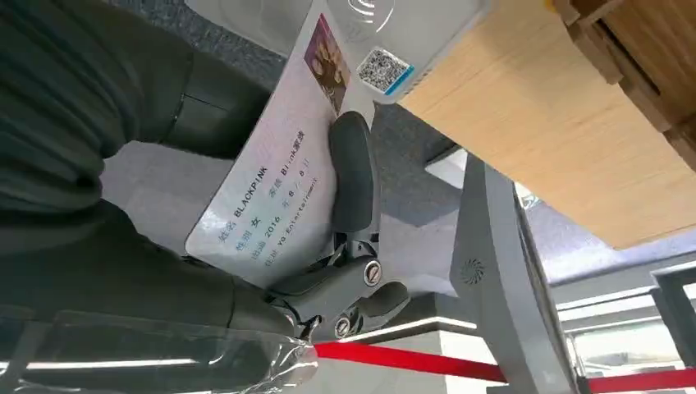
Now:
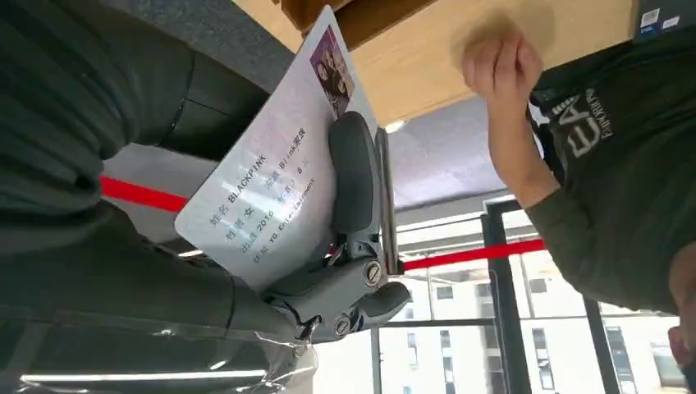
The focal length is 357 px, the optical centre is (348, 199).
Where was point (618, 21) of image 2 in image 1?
out of view
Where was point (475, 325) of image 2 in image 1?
out of view
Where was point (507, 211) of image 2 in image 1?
[689, 282]
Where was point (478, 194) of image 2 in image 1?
[640, 263]
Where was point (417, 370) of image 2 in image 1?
out of view
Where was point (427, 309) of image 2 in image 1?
out of view
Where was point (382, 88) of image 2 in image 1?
[645, 206]
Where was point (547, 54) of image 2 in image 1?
out of view
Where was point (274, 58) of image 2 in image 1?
[392, 155]
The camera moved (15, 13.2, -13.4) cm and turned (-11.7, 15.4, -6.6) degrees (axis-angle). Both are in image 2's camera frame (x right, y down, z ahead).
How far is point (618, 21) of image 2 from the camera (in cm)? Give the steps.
In image 1: out of view, so can't triangulate
Depth ~ 44.4 cm
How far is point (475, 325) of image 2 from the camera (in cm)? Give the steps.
In image 1: out of view, so can't triangulate
Depth ~ 337.8 cm
